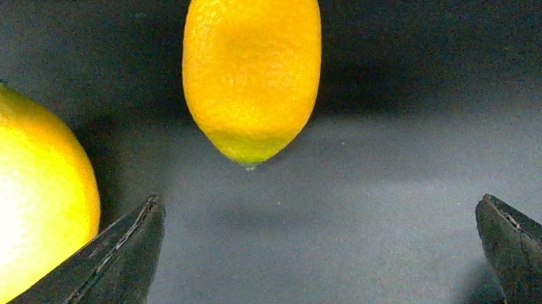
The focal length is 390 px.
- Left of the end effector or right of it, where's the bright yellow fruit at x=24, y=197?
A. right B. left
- B.
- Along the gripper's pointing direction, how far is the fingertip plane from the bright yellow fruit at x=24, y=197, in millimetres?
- 19 mm.
